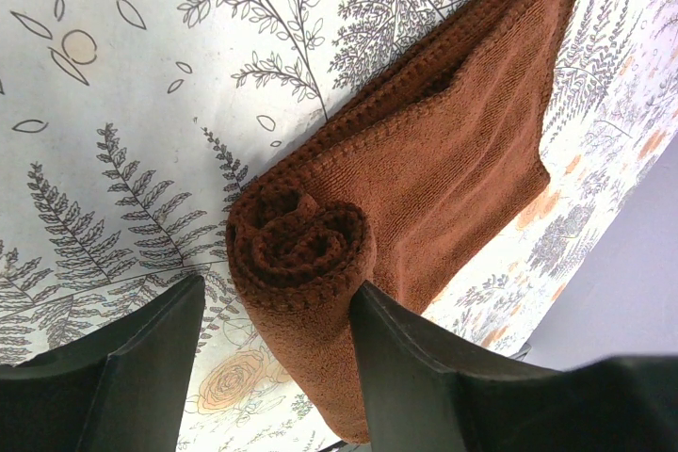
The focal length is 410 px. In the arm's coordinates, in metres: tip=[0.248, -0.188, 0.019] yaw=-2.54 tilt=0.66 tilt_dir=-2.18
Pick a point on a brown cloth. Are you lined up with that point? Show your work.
Brown cloth: pixel (378, 207)
Spot straight below the gripper: (274, 283)
Gap right in the image ≈ 0.056 m
Gap up in the image ≈ 0.009 m
Image right, in the arm's axes = (cos(yaw), sin(yaw)) = (cos(-2.54), sin(-2.54)) = (-0.824, -0.566)
Image up, in the arm's axes = (-sin(yaw), cos(yaw)) = (0.566, -0.824)
Move = gap right * image right + gap up * image up = 0.056 * (-0.824, -0.566) + 0.009 * (0.566, -0.824) = (-0.041, -0.039) m
Goal = tip + move = (0.248, -0.188) + (-0.041, -0.039) = (0.207, -0.227) m
Length of the move = sqrt((-0.041)^2 + (-0.039)^2) = 0.057 m
Lined up (within 0.02 m)? 0.057 >= 0.02, so no
